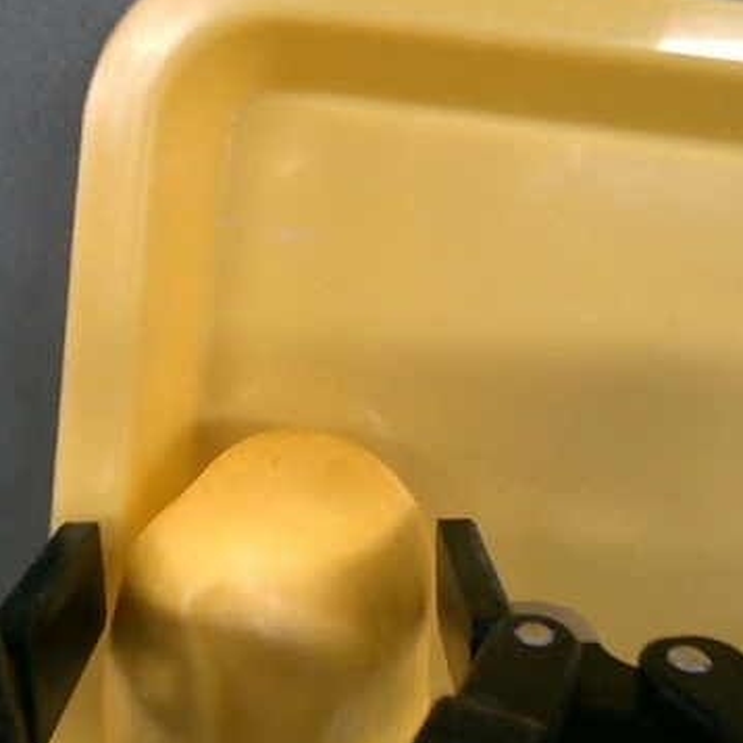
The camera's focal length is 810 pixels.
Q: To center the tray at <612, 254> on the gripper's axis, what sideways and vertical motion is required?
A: right by 7.7 cm, then up by 6.7 cm
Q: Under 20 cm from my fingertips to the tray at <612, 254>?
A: yes
